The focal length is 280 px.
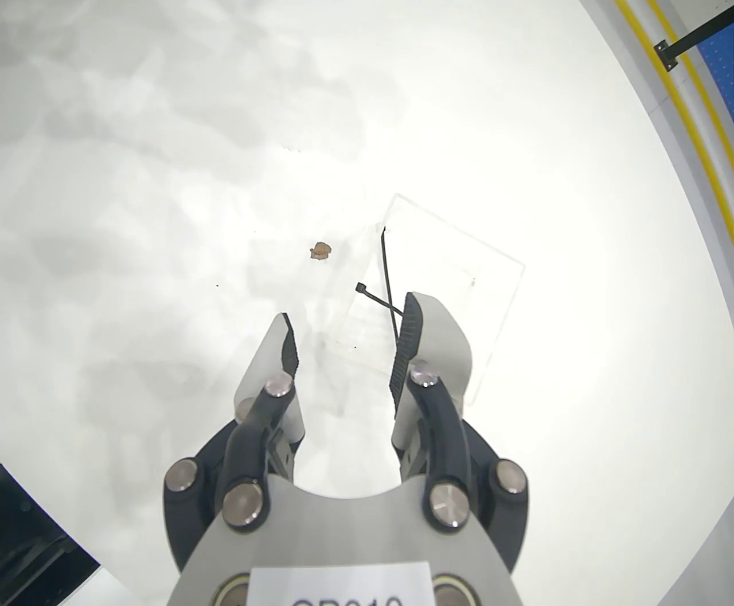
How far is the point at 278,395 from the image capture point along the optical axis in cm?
8.1

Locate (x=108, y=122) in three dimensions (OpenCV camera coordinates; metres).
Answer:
(-0.152, -0.108, 0.160)

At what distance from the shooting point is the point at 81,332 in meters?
0.159

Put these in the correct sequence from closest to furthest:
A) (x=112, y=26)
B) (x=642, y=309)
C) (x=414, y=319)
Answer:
(x=414, y=319)
(x=112, y=26)
(x=642, y=309)

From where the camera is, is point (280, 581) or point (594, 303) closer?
point (280, 581)

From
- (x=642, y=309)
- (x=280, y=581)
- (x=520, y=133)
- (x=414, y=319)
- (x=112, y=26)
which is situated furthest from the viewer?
(x=642, y=309)

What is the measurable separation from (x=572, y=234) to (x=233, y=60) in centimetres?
28.7

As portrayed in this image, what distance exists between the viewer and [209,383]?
17.3cm

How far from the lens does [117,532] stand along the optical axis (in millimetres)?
161

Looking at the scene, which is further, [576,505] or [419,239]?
[576,505]

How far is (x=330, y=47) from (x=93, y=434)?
293mm

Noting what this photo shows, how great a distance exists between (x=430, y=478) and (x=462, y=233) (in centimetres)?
18.1

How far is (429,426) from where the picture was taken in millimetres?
71

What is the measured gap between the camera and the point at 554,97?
221 mm

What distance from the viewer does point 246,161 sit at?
0.176 meters

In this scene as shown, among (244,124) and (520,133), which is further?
(520,133)

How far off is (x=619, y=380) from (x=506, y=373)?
128 millimetres

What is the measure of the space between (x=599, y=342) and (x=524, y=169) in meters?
0.165

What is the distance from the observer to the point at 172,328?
169 mm

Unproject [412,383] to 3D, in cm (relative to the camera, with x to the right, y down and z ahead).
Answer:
(1.7, 2.6, 8.3)

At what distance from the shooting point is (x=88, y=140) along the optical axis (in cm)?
15.8

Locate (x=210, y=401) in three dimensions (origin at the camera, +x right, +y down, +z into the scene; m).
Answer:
(-0.091, 0.065, 0.173)

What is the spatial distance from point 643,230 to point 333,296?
30.4 centimetres
